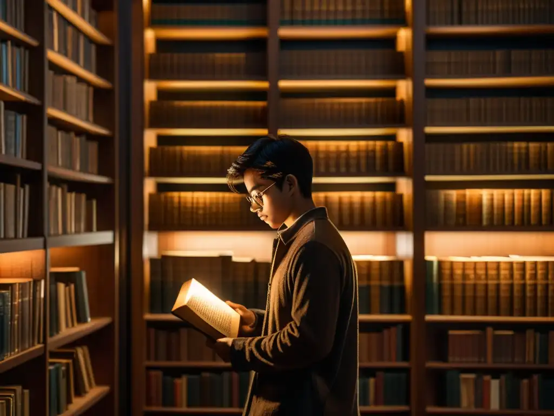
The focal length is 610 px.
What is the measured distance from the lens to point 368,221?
342cm

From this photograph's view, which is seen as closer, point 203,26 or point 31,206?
point 31,206

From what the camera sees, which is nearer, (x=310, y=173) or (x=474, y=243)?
(x=310, y=173)

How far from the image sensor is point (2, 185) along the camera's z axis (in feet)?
7.15

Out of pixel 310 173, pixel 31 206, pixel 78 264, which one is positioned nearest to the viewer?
pixel 310 173

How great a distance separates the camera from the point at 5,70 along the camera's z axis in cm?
220

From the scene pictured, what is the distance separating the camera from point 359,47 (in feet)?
12.3

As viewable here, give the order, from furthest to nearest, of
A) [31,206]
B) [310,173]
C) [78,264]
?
[78,264]
[31,206]
[310,173]

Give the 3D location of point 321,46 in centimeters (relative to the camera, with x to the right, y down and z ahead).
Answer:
(27, -98, 371)

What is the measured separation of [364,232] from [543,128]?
3.82 feet

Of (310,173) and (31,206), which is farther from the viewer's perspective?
(31,206)

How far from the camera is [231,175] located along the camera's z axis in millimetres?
1679

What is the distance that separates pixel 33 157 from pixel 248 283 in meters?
1.41

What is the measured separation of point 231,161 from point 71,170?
0.94m

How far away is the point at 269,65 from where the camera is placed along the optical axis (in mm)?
3328

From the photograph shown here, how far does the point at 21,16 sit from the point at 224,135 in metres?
1.55

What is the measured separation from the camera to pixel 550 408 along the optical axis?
3.35m

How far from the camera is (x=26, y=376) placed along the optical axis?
245 centimetres

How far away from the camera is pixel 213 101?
370cm

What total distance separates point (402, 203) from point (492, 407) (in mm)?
1216

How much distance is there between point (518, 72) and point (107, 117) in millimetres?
2239

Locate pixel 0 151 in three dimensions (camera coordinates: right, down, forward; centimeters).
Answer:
(-98, -20, 218)

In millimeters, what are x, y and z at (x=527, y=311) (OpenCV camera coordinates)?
(1366, 561, 3336)
